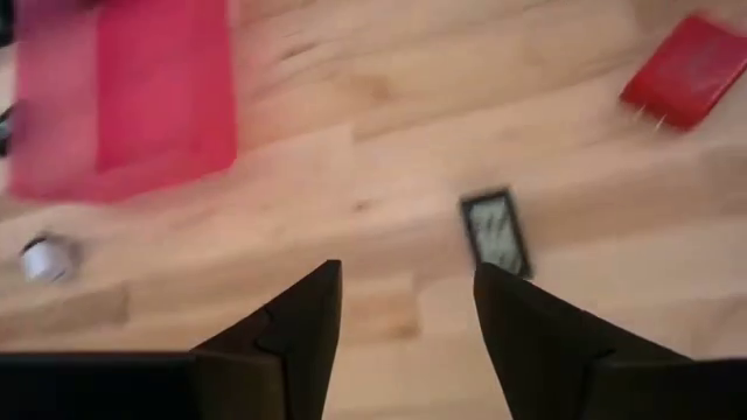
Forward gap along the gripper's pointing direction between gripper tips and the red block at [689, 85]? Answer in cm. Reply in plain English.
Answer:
In the pointing direction, the distance still to close between the jaws and the red block at [689, 85] is 14.8 centimeters.
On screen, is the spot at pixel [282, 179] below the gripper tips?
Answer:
No.
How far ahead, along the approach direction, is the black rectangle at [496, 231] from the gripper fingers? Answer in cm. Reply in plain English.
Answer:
Counting only the direction the gripper points, the black rectangle at [496, 231] is ahead of the jaw tips by 13.7 centimeters.
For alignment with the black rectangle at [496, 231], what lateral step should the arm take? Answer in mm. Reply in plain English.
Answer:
To line the gripper up with the black rectangle at [496, 231], it needs to move 72 millimeters right.
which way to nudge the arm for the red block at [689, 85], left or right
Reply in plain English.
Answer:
From the hand's current position, the red block at [689, 85] is to the right.
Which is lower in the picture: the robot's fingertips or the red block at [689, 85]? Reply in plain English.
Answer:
In the picture, the robot's fingertips appear lower than the red block at [689, 85].
